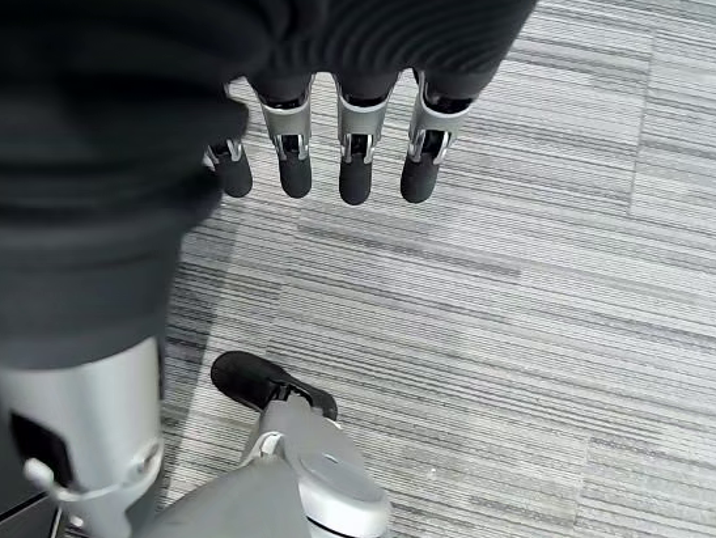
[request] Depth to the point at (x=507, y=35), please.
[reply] around 90 mm
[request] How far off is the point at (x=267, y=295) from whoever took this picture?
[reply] around 570 mm
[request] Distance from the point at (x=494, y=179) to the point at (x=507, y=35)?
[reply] around 539 mm
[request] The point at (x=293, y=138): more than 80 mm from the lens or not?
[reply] yes
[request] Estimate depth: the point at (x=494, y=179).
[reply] around 601 mm
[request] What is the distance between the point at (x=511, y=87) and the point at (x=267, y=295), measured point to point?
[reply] around 457 mm
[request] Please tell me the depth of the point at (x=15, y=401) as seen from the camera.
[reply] around 57 mm
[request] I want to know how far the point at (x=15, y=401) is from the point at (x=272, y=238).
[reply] around 537 mm
